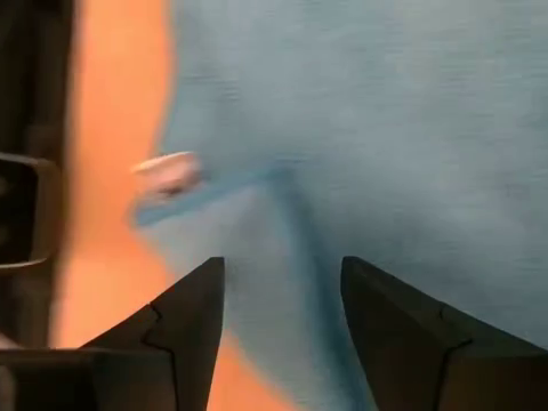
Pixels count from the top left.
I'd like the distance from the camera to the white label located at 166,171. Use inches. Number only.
5.6
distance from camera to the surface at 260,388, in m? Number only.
0.125
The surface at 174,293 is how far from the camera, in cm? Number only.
7.8
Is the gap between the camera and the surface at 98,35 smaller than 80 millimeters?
No.
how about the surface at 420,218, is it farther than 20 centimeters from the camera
No.
